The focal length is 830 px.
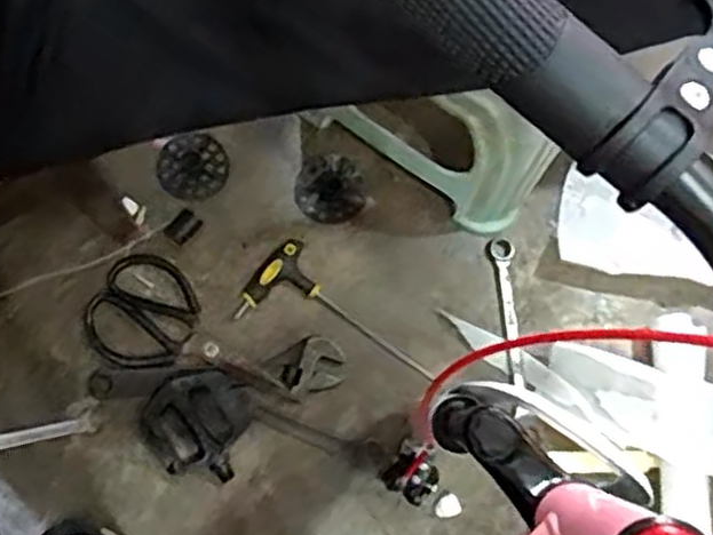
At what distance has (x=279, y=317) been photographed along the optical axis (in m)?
0.839

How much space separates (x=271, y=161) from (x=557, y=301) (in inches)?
13.20

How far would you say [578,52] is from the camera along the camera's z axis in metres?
0.246

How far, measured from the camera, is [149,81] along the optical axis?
1.821ft

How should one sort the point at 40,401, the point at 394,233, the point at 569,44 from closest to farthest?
1. the point at 569,44
2. the point at 40,401
3. the point at 394,233

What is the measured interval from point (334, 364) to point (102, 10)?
428mm

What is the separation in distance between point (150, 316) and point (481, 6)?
0.636m

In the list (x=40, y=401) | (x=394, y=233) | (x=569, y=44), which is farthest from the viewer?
(x=394, y=233)

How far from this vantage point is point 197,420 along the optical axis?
0.795m

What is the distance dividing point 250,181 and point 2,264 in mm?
267

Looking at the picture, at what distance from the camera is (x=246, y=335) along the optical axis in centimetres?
82.8

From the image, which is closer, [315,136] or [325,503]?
[325,503]

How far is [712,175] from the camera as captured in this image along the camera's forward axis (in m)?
0.250

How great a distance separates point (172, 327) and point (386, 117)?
32.2cm

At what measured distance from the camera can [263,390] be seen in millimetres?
813

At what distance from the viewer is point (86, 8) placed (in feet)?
1.676

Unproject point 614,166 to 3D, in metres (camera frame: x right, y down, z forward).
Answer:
(0.076, -0.030, 0.251)

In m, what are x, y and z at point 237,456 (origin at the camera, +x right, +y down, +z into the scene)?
(-0.116, 0.183, 0.801)

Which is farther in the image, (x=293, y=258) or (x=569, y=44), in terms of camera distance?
(x=293, y=258)

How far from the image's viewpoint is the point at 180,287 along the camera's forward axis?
32.89 inches

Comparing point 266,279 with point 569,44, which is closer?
point 569,44

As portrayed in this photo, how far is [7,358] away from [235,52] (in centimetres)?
42.2

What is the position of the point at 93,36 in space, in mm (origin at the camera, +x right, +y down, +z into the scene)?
(-170, -150, 518)
